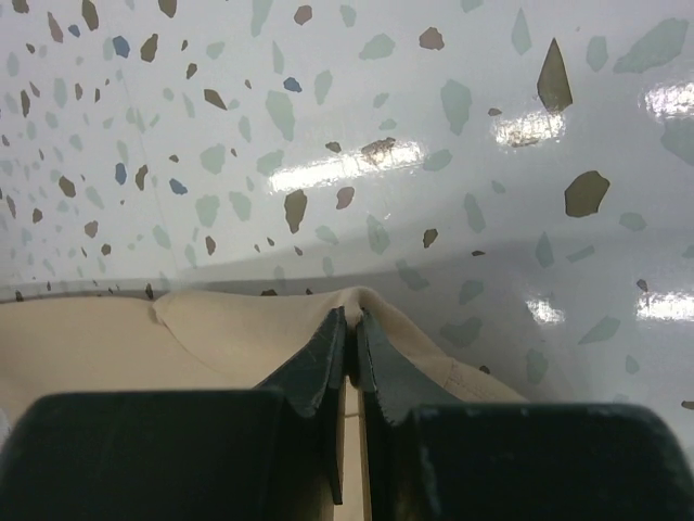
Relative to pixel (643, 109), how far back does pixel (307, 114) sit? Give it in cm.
6.3 centimeters.

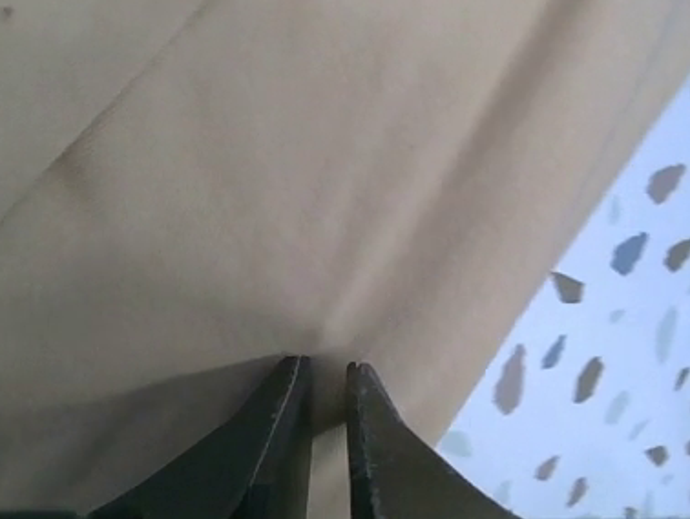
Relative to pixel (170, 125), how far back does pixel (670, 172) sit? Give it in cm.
9.6 centimeters.

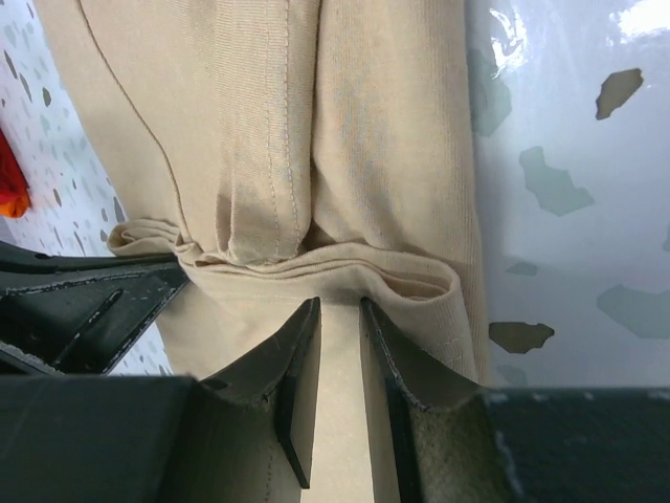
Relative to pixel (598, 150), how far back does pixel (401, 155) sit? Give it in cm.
2.7 centimeters.

